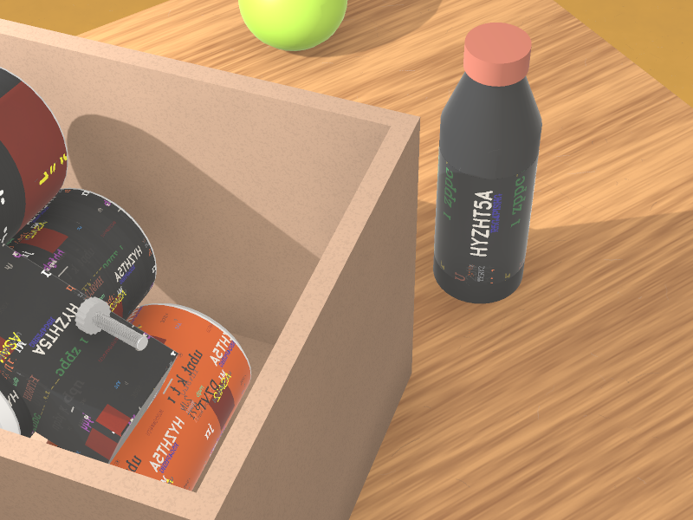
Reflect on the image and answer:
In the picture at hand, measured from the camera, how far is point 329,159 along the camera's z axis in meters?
0.53

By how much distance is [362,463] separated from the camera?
1.881ft

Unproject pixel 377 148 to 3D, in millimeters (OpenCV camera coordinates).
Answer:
(13, -46, 515)

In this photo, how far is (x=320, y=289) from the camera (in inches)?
17.54

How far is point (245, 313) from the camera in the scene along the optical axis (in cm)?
63.2

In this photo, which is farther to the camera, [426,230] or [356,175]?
[426,230]

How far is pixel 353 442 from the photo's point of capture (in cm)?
54.4

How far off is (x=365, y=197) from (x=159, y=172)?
13.8cm

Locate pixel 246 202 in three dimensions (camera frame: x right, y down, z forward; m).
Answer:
(-0.045, -0.026, 0.570)

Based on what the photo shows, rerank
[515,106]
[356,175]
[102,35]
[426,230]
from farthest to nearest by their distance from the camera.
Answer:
1. [102,35]
2. [426,230]
3. [515,106]
4. [356,175]

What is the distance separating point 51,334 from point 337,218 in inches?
5.32

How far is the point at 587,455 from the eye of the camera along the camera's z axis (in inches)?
23.53

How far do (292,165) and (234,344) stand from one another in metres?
0.09

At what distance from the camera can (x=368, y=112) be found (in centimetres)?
51.0

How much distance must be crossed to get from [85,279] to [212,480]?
0.566 feet

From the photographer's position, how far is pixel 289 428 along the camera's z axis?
43.9 centimetres

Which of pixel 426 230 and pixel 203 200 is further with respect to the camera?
pixel 426 230

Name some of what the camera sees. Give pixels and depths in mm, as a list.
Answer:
- bolt (100, 319): 497 mm
